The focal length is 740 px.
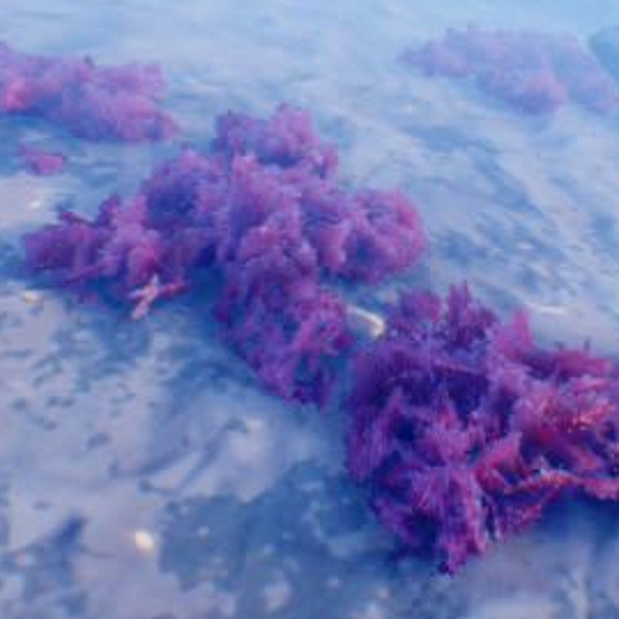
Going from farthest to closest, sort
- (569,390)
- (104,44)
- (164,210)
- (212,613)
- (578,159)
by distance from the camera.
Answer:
(104,44) → (578,159) → (164,210) → (569,390) → (212,613)

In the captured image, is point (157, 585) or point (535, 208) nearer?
point (157, 585)

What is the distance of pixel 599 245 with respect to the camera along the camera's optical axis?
7656 millimetres

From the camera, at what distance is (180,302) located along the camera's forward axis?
573 cm

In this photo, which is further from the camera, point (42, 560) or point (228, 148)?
point (228, 148)

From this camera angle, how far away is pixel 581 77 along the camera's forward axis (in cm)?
1376

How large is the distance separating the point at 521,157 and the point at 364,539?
7301 mm

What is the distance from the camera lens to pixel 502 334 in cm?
467

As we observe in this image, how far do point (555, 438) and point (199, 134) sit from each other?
598cm

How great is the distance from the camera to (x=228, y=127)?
8221mm

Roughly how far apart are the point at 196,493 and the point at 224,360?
1.18 metres

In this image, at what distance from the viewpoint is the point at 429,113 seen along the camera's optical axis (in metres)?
11.2

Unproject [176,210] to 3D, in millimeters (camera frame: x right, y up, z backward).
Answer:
(-1092, 889, -6545)

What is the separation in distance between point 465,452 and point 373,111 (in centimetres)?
779

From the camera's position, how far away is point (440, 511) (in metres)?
3.77

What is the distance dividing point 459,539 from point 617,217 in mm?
6016

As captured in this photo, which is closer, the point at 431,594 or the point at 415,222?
the point at 431,594

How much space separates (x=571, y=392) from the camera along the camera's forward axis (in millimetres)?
4578

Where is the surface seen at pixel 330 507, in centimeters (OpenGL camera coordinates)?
(15, -104, -418)

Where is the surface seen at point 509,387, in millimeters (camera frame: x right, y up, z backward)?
(1249, -465, -4470)

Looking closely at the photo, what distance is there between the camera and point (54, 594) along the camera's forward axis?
3.64 m

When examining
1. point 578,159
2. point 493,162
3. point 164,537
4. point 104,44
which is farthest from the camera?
point 104,44

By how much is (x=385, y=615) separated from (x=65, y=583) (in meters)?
1.44
